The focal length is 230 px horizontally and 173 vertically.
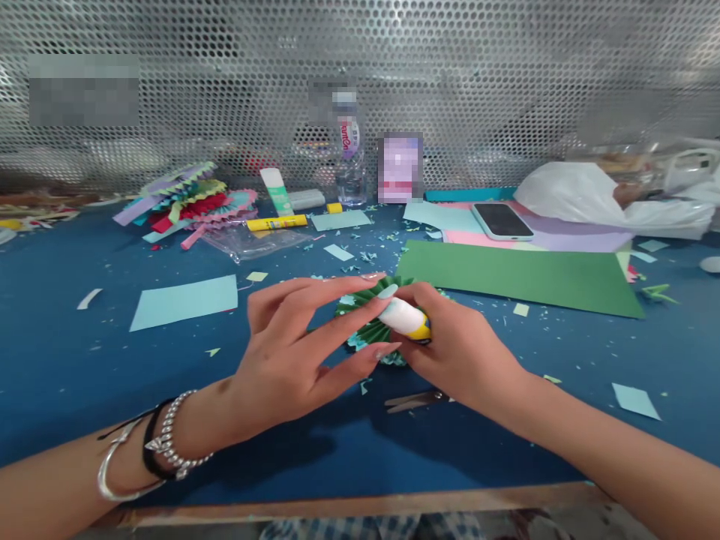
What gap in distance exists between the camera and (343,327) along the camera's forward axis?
134 millimetres

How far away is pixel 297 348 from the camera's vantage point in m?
0.127

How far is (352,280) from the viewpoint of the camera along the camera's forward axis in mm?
134

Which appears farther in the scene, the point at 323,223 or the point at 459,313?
the point at 323,223

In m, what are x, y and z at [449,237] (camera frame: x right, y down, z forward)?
(0.156, -0.074, 0.398)

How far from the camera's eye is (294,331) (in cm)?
12.9

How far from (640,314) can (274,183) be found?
1.871 ft

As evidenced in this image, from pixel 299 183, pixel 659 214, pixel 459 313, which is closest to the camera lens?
pixel 459 313

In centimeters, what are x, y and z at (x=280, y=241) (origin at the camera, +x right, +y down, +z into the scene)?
(-13.1, -6.2, 39.8)

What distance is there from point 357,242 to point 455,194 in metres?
0.310

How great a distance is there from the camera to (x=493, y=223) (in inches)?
16.48

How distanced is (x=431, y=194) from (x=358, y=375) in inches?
20.96

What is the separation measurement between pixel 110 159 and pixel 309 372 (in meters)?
0.958

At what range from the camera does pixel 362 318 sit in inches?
5.46

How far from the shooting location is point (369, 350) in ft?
0.441

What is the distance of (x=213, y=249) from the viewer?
15.61 inches

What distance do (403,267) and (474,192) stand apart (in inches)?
14.26

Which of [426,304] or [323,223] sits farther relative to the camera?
[323,223]

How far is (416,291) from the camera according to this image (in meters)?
0.169

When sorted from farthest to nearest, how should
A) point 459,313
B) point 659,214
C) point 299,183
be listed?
point 299,183 → point 659,214 → point 459,313

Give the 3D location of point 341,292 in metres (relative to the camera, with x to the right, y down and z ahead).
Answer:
(-0.010, 0.016, 0.130)

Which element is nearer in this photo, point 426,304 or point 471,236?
point 426,304

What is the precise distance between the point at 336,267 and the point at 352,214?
0.195 meters
